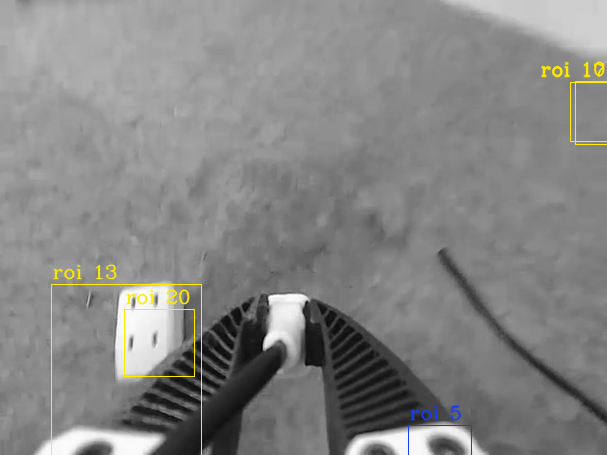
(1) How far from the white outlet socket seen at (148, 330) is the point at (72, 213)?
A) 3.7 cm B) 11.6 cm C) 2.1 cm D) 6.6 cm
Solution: B
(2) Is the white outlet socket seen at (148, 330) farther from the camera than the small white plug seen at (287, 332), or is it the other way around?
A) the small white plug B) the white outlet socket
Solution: B
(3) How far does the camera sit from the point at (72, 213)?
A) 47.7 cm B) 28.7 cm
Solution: B
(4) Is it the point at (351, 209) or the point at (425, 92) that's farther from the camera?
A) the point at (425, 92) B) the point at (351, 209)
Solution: A
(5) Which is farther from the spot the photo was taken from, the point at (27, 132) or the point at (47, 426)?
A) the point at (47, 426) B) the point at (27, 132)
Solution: B
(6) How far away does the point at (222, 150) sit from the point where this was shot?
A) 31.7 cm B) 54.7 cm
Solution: A
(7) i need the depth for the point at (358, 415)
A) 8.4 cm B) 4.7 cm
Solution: A
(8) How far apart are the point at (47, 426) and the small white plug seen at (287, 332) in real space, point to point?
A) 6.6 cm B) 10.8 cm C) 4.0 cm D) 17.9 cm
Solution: D
